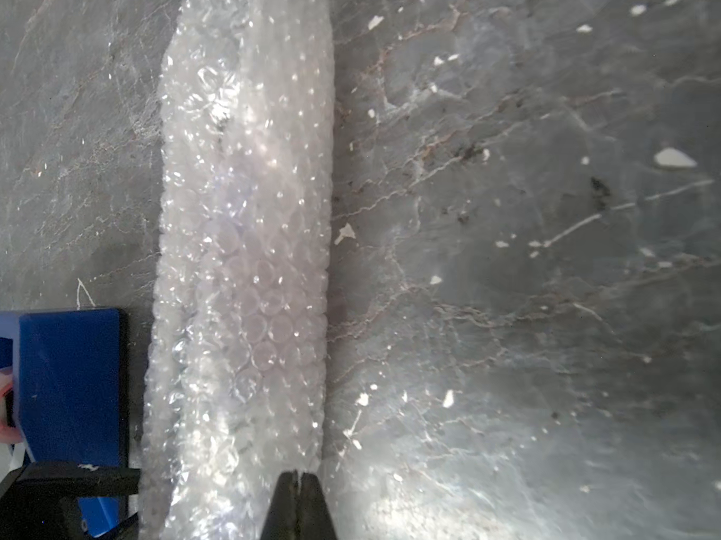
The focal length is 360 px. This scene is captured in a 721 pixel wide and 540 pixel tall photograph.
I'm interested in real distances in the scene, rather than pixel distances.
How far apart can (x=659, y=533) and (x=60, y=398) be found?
291 millimetres

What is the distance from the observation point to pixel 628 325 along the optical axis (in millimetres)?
130

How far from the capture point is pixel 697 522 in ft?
0.396

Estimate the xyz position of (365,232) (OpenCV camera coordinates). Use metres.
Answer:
(0.001, -0.016, 0.167)

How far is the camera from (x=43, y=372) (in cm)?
18.9

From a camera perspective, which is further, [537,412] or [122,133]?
[122,133]

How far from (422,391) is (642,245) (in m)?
0.087

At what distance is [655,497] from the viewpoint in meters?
0.124

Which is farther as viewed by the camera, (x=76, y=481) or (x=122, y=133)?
(x=122, y=133)

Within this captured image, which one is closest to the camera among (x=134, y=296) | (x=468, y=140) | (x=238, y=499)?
(x=238, y=499)

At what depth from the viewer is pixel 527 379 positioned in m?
0.139

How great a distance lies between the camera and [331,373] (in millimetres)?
169

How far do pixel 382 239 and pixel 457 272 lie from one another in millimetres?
34

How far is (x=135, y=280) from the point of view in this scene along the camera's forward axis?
0.237 m

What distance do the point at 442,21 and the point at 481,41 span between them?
0.063 feet

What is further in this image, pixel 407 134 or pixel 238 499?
pixel 407 134

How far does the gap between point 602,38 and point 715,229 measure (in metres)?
0.066

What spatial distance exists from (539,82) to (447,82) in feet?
0.107

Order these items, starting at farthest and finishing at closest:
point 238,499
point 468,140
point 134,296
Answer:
1. point 134,296
2. point 468,140
3. point 238,499

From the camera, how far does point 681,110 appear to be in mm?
128

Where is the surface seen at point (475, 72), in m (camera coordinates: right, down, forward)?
(0.043, -0.071, 0.152)

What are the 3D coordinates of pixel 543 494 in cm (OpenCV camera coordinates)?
(6.3, 7.5, 13.5)

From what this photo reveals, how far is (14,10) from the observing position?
34.3cm
